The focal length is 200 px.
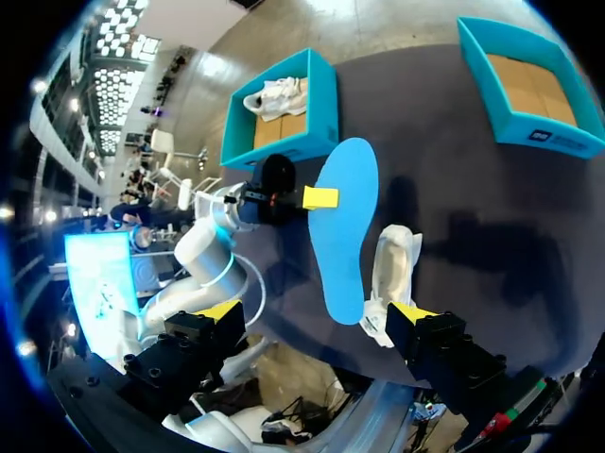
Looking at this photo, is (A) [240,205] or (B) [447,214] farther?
(B) [447,214]

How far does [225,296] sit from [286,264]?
270 mm

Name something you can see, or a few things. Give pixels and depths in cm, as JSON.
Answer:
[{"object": "insole", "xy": [341, 226], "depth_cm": 23.1}]

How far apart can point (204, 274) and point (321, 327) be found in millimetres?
381

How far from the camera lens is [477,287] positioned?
12.61 inches

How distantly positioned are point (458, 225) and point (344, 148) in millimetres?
307

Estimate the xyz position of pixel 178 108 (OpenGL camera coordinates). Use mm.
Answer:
(-3805, 3434, -3701)

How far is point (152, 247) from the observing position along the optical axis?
191.2 cm

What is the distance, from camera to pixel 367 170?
21.4 cm

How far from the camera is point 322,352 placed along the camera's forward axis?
55.8 centimetres

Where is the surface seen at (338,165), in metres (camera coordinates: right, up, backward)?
(0.029, 0.082, -0.236)

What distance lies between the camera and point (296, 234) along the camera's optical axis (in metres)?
0.595

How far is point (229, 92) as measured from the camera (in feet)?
7.560

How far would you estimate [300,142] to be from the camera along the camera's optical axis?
16.78 inches

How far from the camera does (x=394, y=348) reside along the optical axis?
16.99 inches

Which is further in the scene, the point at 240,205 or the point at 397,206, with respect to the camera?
the point at 397,206

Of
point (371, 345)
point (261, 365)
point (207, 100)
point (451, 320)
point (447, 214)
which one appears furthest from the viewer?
point (207, 100)

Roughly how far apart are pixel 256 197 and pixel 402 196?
32.1 cm
